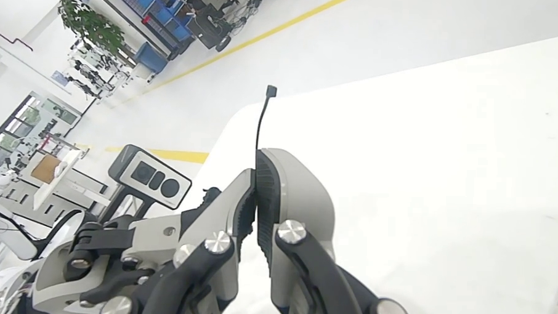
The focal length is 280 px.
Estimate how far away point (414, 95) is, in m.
0.327
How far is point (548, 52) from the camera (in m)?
0.251
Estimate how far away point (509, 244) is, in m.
0.194
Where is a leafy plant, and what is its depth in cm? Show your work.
Pixel: (78, 16)
Opposite edges: (81, 39), (98, 13)
Apparent size = √((98 - 81)² + (39 - 13)²) = 31 px
Real size ≈ 55.5 cm
Distance = focal length · real size / apparent size = 280 · 55.5 / 31 = 501.3 cm
